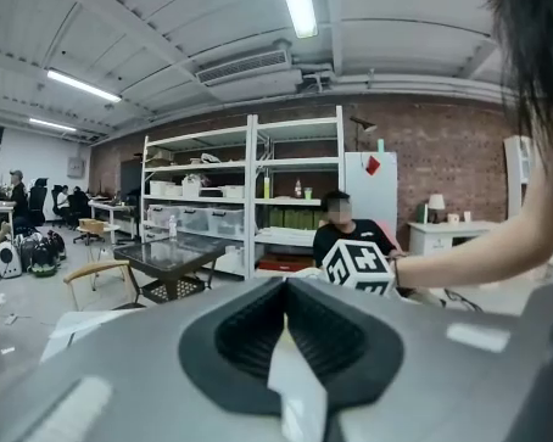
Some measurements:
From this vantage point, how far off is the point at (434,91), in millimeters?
About 1632 millimeters from the camera.
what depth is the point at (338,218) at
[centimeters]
Approximately 129.7 centimeters.
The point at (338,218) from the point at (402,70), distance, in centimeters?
About 262.2 centimeters, straight-line.
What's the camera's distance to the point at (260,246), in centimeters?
It's about 257.4 centimeters away.
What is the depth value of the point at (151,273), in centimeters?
Close to 99.2 centimeters.
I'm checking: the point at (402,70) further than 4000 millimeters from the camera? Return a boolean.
false
